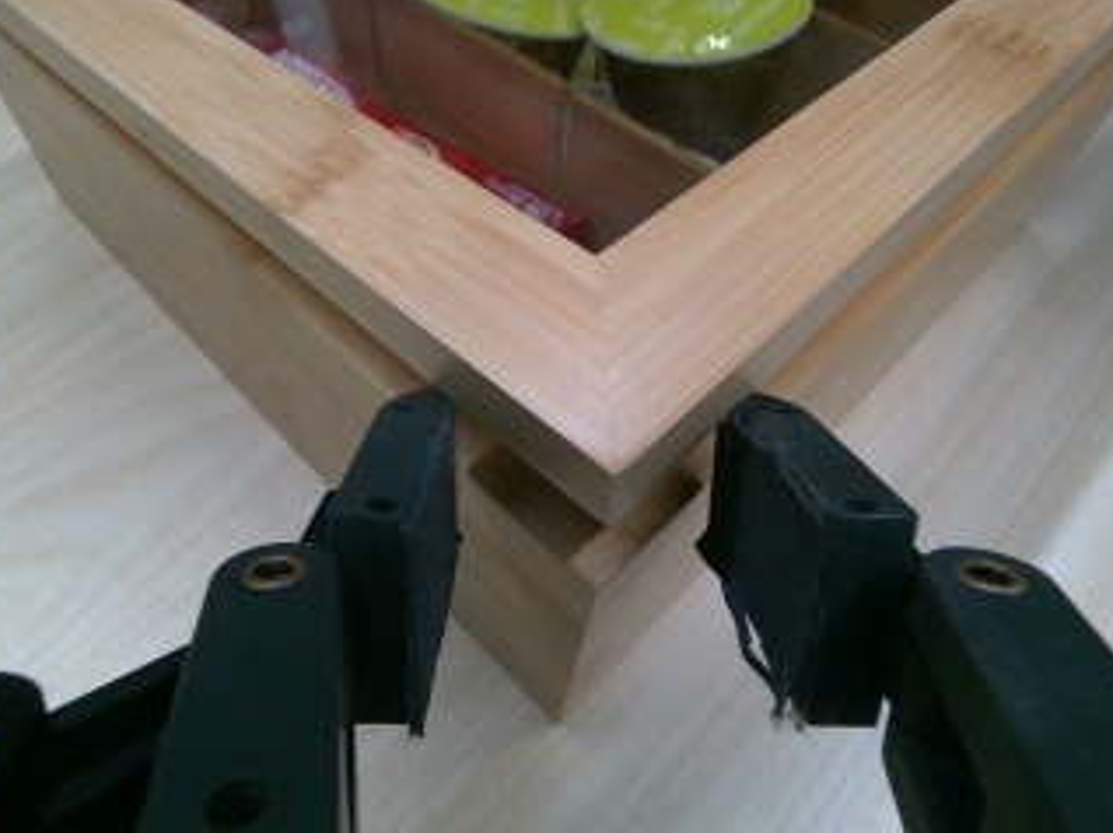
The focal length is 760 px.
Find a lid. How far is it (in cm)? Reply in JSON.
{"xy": [670, 29], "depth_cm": 17.0}
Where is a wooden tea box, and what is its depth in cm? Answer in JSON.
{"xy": [358, 281], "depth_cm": 9.6}
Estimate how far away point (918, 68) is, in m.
0.140
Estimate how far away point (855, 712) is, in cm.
7.8
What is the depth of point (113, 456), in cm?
19.4
